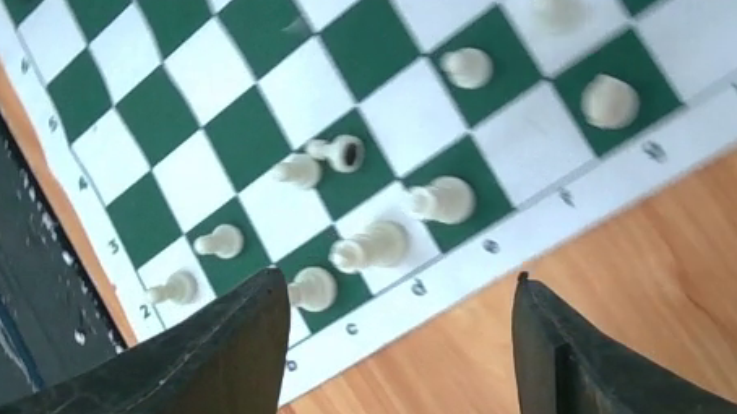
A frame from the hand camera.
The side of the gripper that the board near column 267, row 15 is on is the left.
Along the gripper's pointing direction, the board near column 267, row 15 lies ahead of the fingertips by 18.3 centimeters.
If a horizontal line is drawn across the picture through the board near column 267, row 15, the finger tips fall below it.
